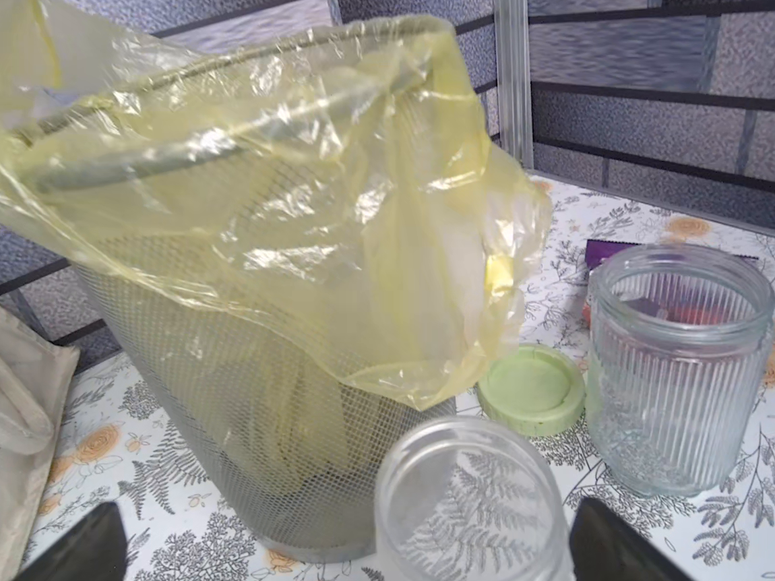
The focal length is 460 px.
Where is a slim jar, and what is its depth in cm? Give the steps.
Pixel: (683, 304)
Edge pixels: (673, 494), (683, 244)
Size in pixels = √((683 − 673)² + (494 − 244)²) = 250 px
True size ≈ 13.5 cm
Distance = focal length × true size ÷ size in pixels = 460 × 13.5 ÷ 250 = 24.8 cm
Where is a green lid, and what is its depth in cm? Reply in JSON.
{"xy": [531, 385], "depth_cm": 36.3}
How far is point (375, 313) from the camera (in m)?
0.17
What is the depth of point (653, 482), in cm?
27.1
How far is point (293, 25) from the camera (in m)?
0.57
